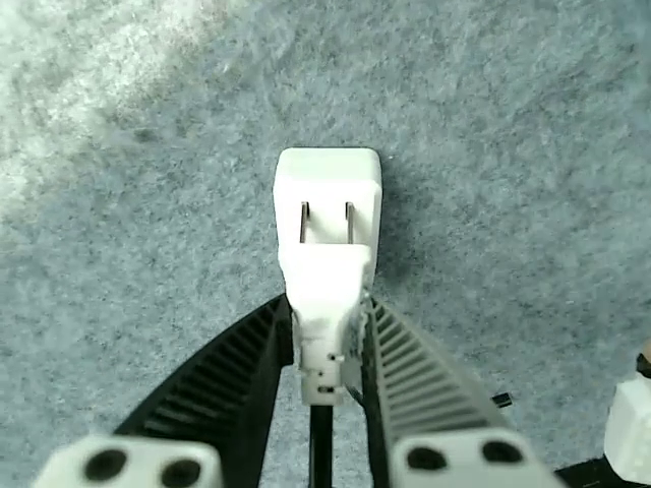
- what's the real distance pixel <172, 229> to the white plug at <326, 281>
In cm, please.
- 5.2cm
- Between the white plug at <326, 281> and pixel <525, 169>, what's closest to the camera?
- the white plug at <326, 281>
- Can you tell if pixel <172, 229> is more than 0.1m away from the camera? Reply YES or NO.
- YES
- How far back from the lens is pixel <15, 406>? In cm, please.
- 21.8cm
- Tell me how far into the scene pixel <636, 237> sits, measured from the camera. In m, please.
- 0.159m
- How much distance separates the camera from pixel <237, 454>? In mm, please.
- 82mm
